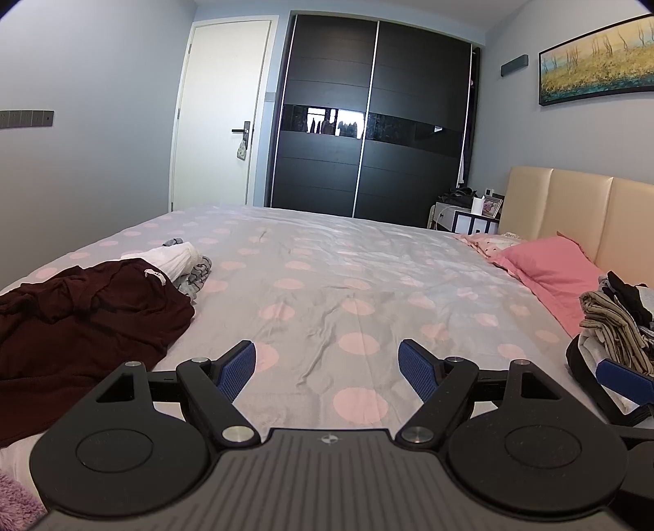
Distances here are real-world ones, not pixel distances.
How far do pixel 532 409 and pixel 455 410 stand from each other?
0.070 ft

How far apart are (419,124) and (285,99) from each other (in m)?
1.184

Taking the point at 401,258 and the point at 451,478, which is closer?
the point at 451,478

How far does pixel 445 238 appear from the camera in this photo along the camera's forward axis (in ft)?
5.037

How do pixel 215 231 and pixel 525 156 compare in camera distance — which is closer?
pixel 215 231

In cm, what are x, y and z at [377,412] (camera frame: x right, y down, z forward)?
(6.2, 17.9, 35.8)

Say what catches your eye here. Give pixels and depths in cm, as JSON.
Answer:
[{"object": "beige headboard", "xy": [581, 204], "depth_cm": 101.2}, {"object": "dark sliding wardrobe", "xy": [372, 119], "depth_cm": 235.7}, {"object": "bed", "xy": [348, 266], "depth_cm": 90.5}, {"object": "bedside table", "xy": [466, 217], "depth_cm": 184.7}, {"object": "white door", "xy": [221, 114], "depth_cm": 230.3}, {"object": "crumpled dark maroon garment", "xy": [82, 315], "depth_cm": 34.1}]

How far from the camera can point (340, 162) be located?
2.490m

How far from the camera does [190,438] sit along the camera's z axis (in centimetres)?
5.5

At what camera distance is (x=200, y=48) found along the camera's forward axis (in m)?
2.076

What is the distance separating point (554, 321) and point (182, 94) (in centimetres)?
308.9

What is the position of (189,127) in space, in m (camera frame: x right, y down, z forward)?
(-1.271, -1.322, 2.338)

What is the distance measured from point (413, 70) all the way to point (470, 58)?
629mm

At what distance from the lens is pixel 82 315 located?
342mm

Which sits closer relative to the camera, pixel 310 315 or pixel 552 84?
pixel 310 315

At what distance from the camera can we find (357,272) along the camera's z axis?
862 mm

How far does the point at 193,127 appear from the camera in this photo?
233.6 cm

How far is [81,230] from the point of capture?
4.763 feet
